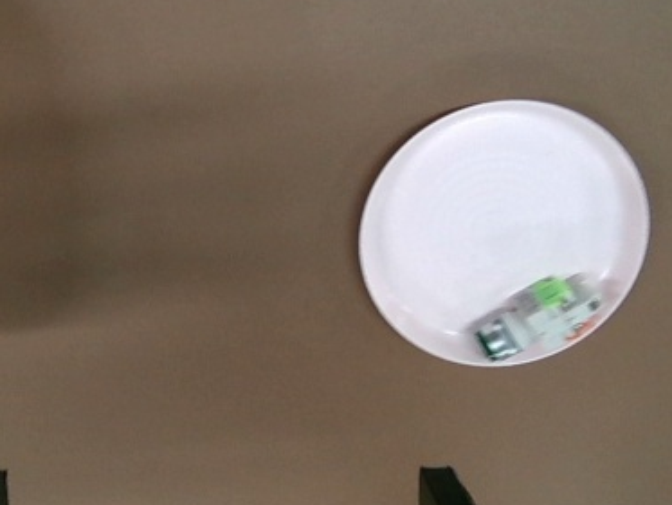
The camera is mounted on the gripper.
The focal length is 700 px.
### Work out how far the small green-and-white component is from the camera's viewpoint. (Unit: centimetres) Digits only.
45.3

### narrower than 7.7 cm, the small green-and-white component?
Yes.

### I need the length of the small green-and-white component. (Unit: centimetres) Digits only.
8.6

